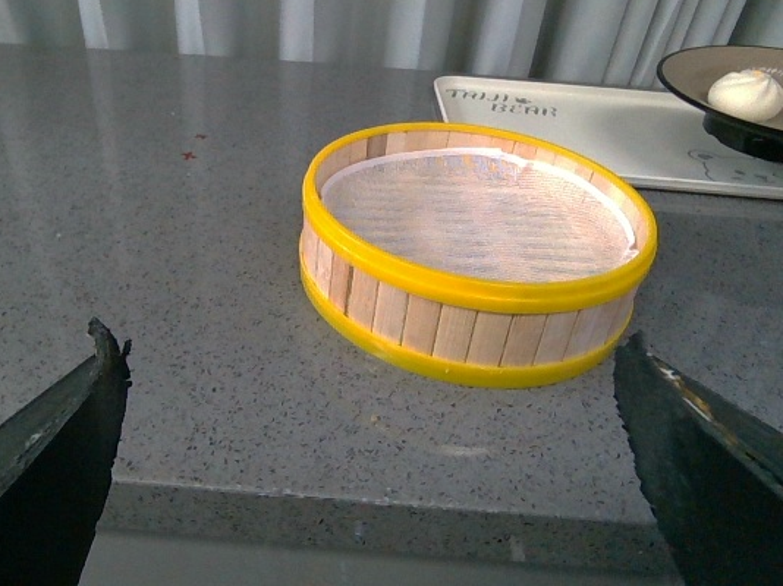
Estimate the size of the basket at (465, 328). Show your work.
Actual span: about 18.4 cm
Edge pixels: (304, 216), (634, 292)
Apparent span = sqrt((634 - 304)^2 + (292 - 216)^2) = 339 px
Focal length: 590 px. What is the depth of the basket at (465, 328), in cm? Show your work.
Depth = focal length * actual span / apparent span = 590 * 18.4 / 339 = 32.0 cm
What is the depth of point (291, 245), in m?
0.424
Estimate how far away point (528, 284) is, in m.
0.286
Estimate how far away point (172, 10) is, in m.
0.800
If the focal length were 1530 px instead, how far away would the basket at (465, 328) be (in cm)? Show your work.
Depth = focal length * actual span / apparent span = 1530 * 18.4 / 339 = 83.0 cm
